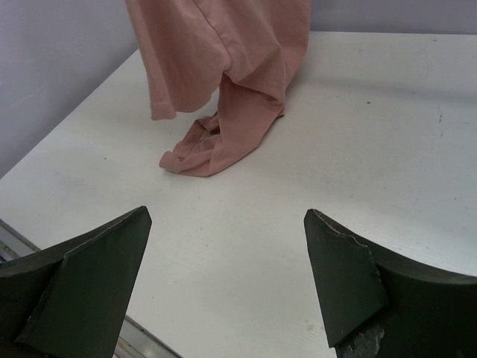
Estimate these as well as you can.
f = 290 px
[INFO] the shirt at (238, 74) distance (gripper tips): 12.1 inches
